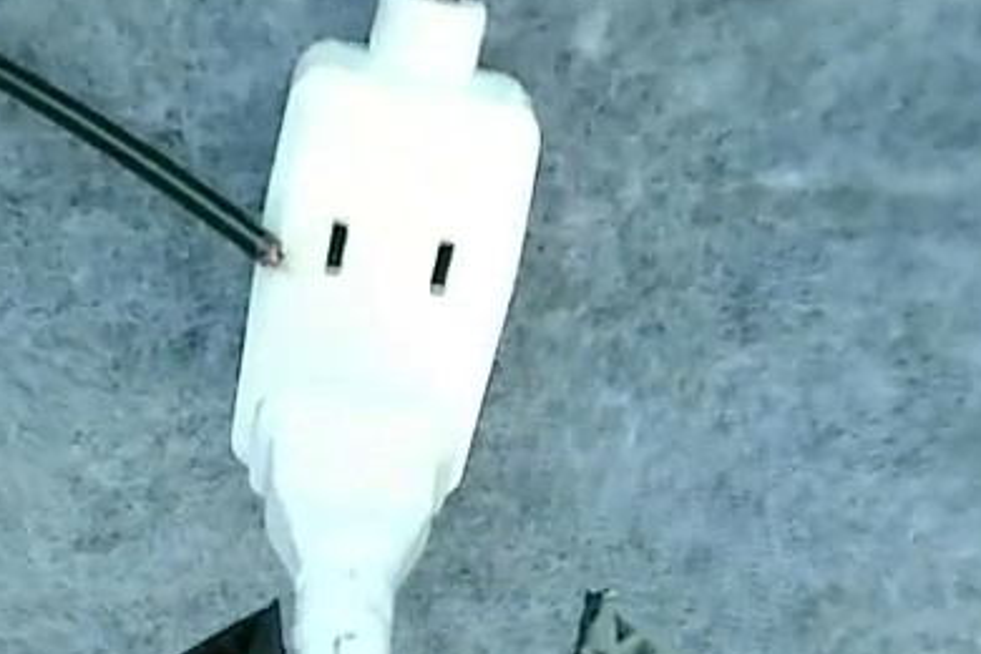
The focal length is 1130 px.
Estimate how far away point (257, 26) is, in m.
0.13
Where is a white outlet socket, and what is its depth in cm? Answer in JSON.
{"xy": [388, 262], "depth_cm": 12.4}
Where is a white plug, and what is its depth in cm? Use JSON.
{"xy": [345, 599], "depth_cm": 12.2}
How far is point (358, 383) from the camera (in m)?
0.13
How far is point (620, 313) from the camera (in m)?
0.15
